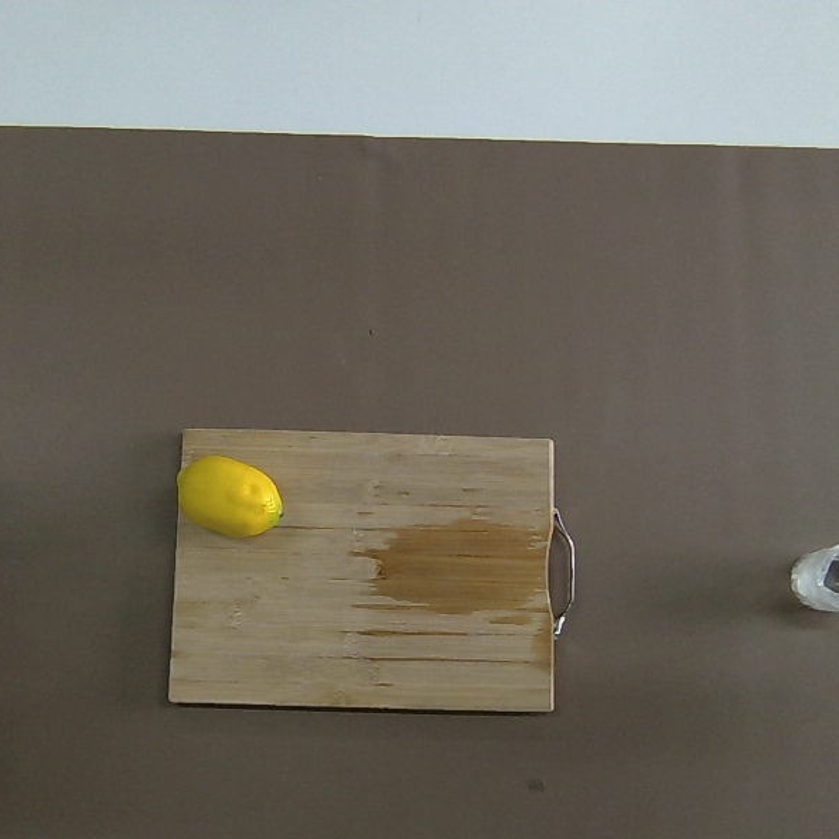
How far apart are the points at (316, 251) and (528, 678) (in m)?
0.44
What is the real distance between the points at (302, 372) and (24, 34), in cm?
43.6
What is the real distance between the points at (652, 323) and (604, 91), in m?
0.24
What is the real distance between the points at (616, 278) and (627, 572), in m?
0.28
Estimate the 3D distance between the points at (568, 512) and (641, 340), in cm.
17.8
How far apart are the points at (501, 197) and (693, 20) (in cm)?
27.2
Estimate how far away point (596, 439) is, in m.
0.89
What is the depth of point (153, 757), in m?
0.85
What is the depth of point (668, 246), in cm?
92.4
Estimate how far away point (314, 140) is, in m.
0.93
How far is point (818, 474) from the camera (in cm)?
89.1
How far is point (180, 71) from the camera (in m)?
0.94
